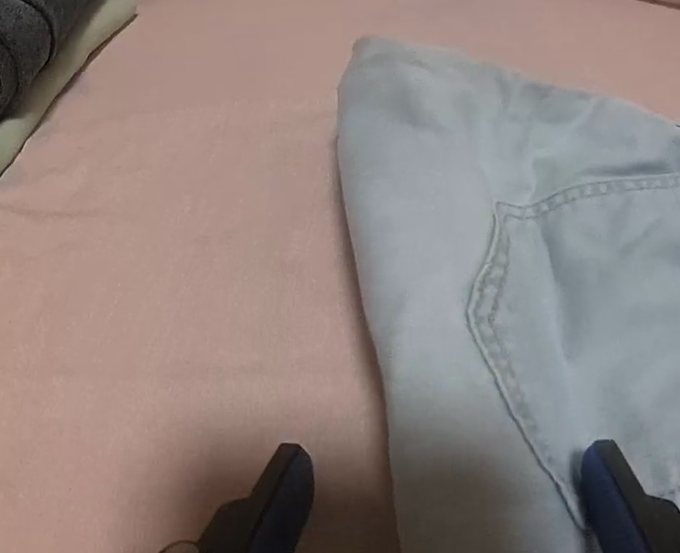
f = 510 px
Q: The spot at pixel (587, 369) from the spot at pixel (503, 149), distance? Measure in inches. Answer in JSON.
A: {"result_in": 2.8}
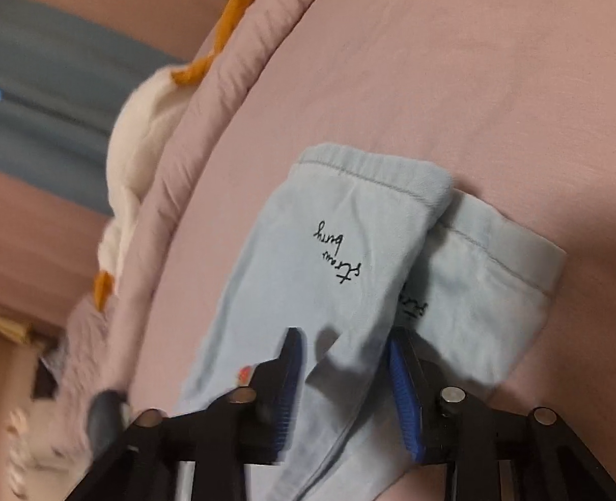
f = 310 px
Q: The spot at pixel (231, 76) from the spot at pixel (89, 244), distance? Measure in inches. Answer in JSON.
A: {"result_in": 48.7}
